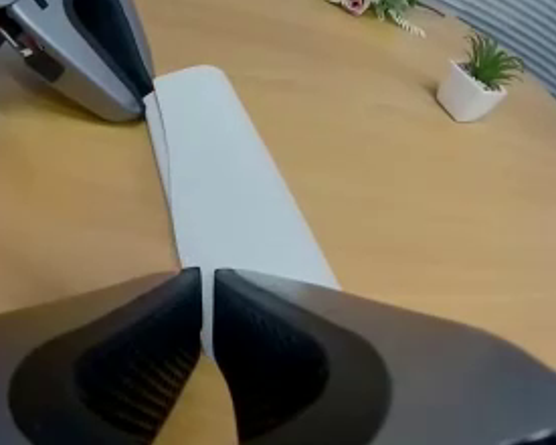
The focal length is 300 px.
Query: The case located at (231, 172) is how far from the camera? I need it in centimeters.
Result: 18.2
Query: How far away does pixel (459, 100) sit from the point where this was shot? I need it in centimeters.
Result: 29.0
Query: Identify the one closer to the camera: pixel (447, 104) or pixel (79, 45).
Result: pixel (79, 45)
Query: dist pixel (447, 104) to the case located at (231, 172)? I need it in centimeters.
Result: 26.1
